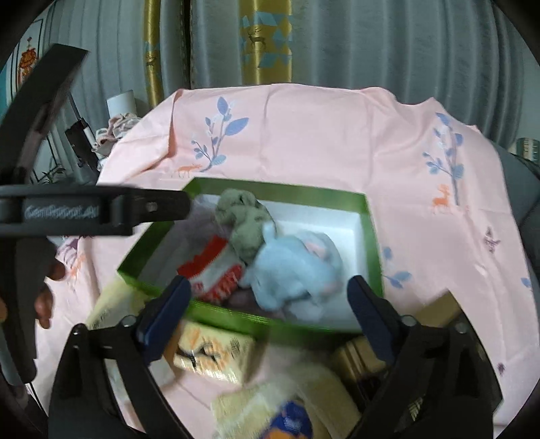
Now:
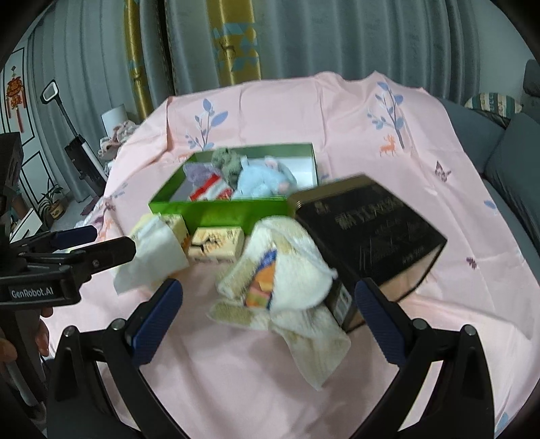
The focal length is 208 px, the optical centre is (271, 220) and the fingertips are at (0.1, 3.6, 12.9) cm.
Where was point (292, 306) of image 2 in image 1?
out of view
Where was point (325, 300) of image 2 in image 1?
out of view
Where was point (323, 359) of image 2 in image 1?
out of view
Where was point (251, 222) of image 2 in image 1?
[269, 330]
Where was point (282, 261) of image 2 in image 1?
out of view
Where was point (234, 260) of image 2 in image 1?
[239, 386]
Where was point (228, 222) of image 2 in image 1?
[234, 326]
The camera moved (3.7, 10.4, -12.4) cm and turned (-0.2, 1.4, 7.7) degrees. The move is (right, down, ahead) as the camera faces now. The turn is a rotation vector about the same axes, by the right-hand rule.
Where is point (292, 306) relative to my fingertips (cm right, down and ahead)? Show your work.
Match in image 1: out of view, so can't triangulate
Estimated depth: about 16.0 cm
Right of the camera: about 1.7 cm
Down from the camera: about 7.1 cm
Offset = (right, down, depth) - fingertips = (1.7, 7.1, 16.0) - (0.1, 3.6, 12.9) = (1.6, 3.5, 3.1) cm
Would closing now pinch that exact spot? no
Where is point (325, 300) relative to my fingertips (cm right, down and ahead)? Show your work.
Match in image 1: out of view, so can't triangulate
Estimated depth: about 20.0 cm
Right of the camera: about 5.6 cm
Down from the camera: about 8.3 cm
Offset = (right, down, depth) - fingertips = (5.6, 8.3, 20.0) - (0.1, 3.6, 12.9) = (5.5, 4.7, 7.1) cm
Would closing now pinch that exact spot? no
